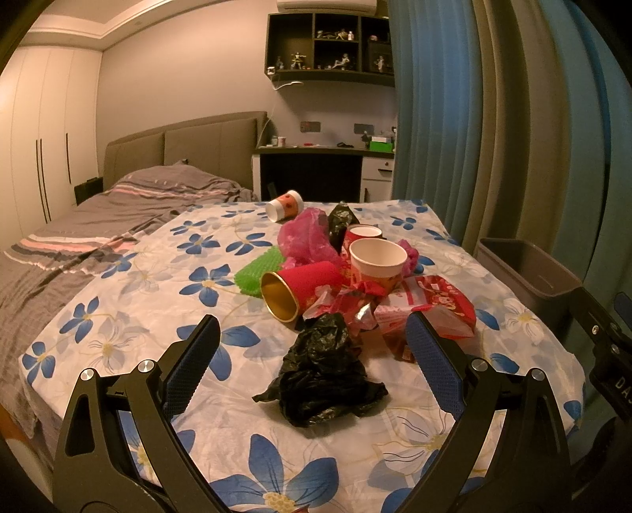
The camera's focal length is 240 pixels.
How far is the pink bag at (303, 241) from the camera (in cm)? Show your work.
Real size ~ 7.9 cm
Edge pixels: (278, 246), (328, 237)
Size in pixels = sqrt((328 - 278)**2 + (246 - 237)**2) = 51 px
Distance = focal length * real size / size in pixels = 240 * 7.9 / 51 = 37.2 cm
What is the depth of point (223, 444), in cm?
14.3
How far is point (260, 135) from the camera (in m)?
1.76
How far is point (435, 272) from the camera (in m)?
0.41
